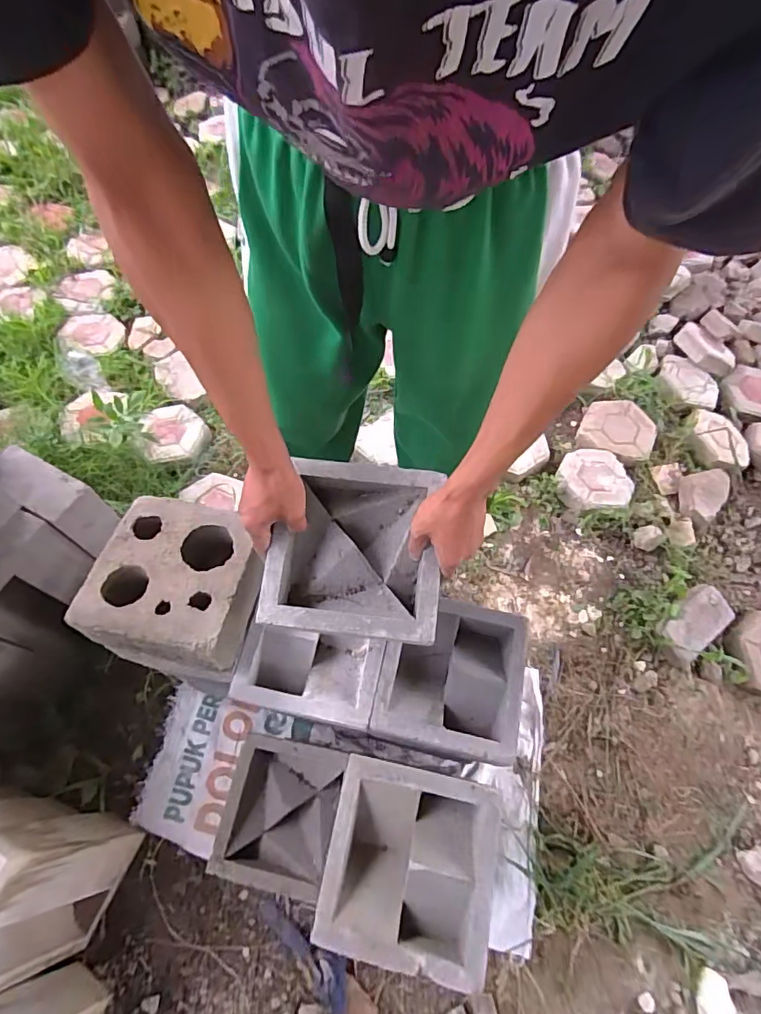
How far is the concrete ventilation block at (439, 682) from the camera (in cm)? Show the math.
Opposite edges: (471, 603), (439, 756)
Actual span ≈ 22.8 cm
Apparent span = √((471 - 439)² + (756 - 603)²) = 156 px
Focal length ≈ 500 px
Distance = focal length · actual span / apparent span = 500 · 22.8 / 156 = 73.1 cm
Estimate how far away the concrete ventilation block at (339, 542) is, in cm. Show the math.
Opposite edges: (262, 576), (440, 576)
Actual span ≈ 21.1 cm
Apparent span = 440 - 262 = 178 px
Distance = focal length · actual span / apparent span = 500 · 21.1 / 178 = 59.3 cm
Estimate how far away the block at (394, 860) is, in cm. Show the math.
Opposite edges: (436, 773), (394, 972)
Actual span ≈ 24.9 cm
Apparent span = √((436 - 394)² + (972 - 773)²) = 203 px
Distance = focal length · actual span / apparent span = 500 · 24.9 / 203 = 61.3 cm
